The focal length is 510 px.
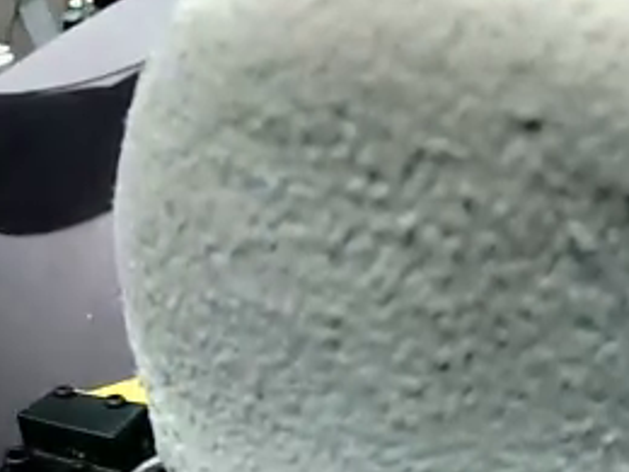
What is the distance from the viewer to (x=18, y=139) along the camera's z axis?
280 mm

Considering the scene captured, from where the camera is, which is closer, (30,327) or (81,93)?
(30,327)

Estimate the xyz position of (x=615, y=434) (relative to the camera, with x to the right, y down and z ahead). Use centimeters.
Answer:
(2.9, 2.1, 4.2)

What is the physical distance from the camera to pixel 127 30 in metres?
0.444

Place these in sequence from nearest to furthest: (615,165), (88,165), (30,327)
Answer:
(615,165)
(30,327)
(88,165)

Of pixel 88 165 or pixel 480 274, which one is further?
pixel 88 165

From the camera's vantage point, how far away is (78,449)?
7.2 cm

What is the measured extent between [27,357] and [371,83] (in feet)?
0.534

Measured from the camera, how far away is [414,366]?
44 millimetres

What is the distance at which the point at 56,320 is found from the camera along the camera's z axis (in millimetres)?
165

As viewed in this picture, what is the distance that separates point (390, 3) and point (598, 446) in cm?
4.7

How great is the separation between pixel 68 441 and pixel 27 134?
271 mm

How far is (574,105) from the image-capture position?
0.117 feet

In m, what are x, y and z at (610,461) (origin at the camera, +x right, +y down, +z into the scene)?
(0.030, 0.025, 0.043)

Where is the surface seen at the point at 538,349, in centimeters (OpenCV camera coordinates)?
(1.9, 1.0, 4.1)

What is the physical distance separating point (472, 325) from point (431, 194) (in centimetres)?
1.2

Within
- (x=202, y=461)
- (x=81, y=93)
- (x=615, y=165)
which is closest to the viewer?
(x=615, y=165)

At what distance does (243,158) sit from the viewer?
4.5 cm

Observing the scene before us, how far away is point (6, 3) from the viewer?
788 mm

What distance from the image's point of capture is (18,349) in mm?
155

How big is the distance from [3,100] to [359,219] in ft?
1.297

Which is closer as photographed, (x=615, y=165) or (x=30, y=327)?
(x=615, y=165)

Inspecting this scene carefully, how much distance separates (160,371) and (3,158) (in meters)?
0.271
